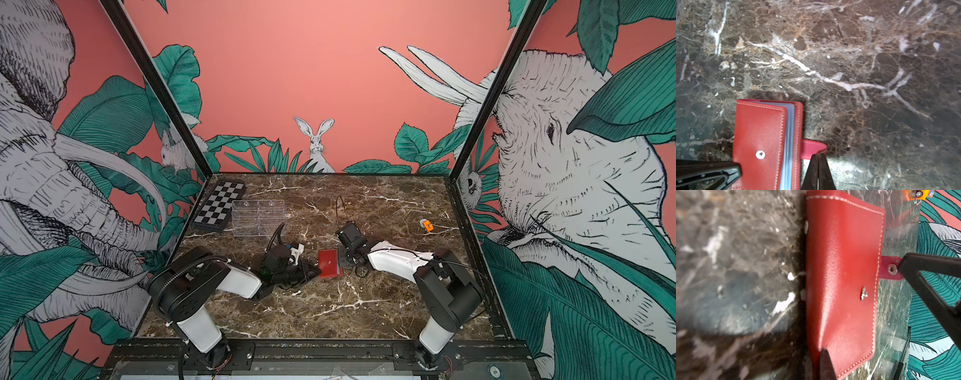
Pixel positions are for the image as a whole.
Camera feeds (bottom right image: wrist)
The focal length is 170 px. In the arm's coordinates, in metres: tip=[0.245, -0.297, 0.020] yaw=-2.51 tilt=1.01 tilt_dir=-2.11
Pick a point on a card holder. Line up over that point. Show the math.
Card holder: pixel (843, 277)
Where the gripper would land: (805, 354)
Offset right in the image ≈ 0.013 m
Offset up in the image ≈ 0.041 m
Image right, in the arm's axes = (cos(yaw), sin(yaw)) = (cos(-2.51), sin(-2.51)) = (-0.807, -0.590)
Image up, in the arm's axes = (-sin(yaw), cos(yaw)) = (0.590, -0.807)
Move = offset right · image right + offset up · image up = 0.013 · (-0.807, -0.590) + 0.041 · (0.590, -0.807) = (0.014, -0.041) m
New position = tip + move = (0.245, -0.297) + (0.014, -0.041) = (0.259, -0.338) m
Distance to move = √(0.014² + (-0.041)²) = 0.043 m
Lined up before moving (within 0.02 m)? 0.043 ≥ 0.02, so no
